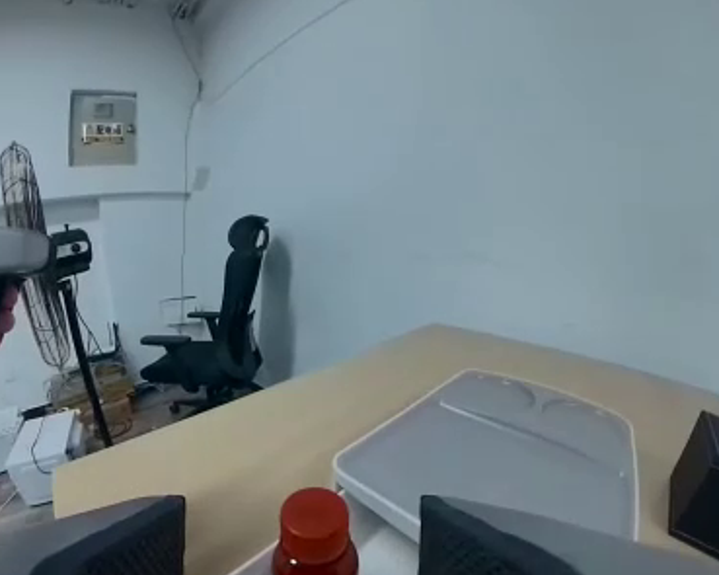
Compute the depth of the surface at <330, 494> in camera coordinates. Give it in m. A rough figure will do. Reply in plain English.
The z-distance from the camera to the surface at <330, 494> is 0.11 metres.

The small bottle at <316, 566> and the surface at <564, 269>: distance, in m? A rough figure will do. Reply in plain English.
A straight line from the small bottle at <316, 566> to the surface at <564, 269> would be 0.93 metres long.

